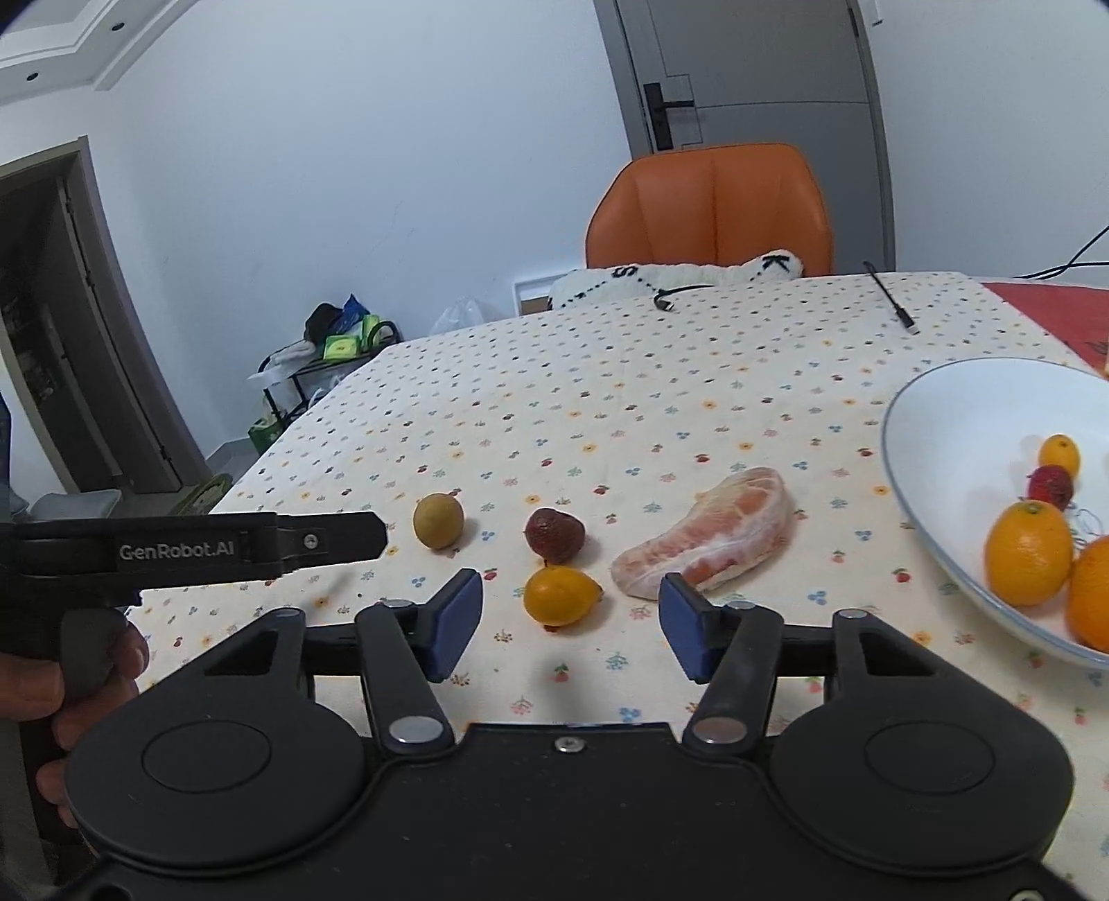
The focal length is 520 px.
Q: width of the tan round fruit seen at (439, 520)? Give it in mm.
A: Around 26 millimetres
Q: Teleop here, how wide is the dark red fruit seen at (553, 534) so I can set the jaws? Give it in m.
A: Around 0.03 metres
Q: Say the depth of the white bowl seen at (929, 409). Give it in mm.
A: Around 207 millimetres
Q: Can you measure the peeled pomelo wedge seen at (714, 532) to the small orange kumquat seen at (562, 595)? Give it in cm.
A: Around 6 centimetres
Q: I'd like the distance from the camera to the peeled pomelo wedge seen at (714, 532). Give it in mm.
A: Around 195 millimetres
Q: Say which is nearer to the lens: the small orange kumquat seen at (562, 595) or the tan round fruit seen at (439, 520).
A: The small orange kumquat
